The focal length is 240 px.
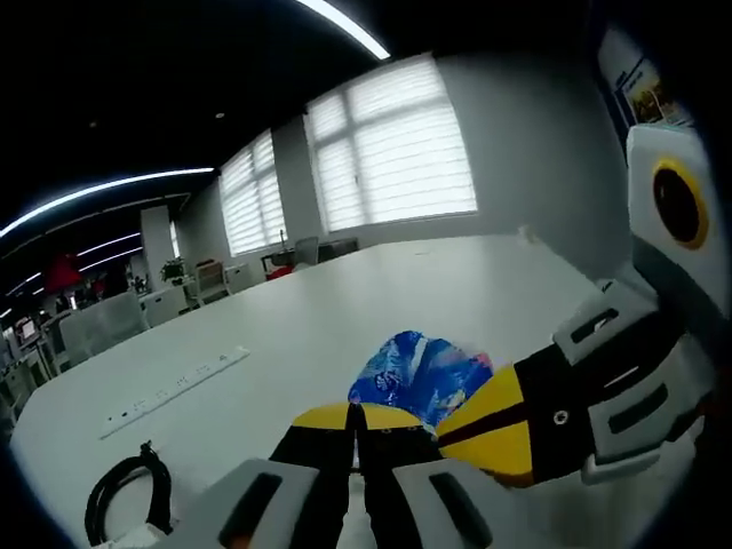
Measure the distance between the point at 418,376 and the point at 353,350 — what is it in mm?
160

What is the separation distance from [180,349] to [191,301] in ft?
10.292

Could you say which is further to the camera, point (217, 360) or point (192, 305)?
point (192, 305)

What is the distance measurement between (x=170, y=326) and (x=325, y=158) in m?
2.566

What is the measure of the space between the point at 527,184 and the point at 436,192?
0.866 metres

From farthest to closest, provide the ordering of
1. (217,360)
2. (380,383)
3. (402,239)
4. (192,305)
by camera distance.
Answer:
(192,305) > (402,239) > (217,360) > (380,383)

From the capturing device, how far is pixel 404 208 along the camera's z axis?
7.364ft

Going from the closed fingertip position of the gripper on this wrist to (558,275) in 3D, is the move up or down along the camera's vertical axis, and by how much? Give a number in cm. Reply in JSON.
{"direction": "up", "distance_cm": 8.9}

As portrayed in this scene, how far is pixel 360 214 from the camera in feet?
8.252

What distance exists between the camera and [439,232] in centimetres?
212.0

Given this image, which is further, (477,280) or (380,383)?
(477,280)

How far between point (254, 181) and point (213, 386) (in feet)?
12.673

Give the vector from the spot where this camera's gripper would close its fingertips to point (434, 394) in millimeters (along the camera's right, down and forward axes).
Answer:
(52, 18, 23)

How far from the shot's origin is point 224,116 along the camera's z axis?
7.254ft

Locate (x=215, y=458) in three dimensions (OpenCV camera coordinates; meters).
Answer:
(-0.125, 0.143, 0.144)

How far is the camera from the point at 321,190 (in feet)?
8.828

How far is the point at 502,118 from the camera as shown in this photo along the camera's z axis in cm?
143.9

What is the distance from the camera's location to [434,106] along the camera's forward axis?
1.727 metres

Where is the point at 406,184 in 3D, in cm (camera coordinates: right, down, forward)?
(44.2, -102.9, 215.1)

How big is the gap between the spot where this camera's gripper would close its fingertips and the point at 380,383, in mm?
30

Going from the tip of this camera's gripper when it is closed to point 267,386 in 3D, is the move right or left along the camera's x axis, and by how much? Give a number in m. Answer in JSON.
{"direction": "left", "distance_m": 0.107}

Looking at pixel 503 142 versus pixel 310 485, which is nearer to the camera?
pixel 310 485

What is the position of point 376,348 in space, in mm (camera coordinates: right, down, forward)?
(20, 72, 304)

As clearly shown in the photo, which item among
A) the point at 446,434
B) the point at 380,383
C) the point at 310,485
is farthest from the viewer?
the point at 380,383

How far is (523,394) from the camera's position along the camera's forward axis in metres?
0.070

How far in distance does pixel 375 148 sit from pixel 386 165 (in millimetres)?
233

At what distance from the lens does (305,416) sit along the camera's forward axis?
0.082 m
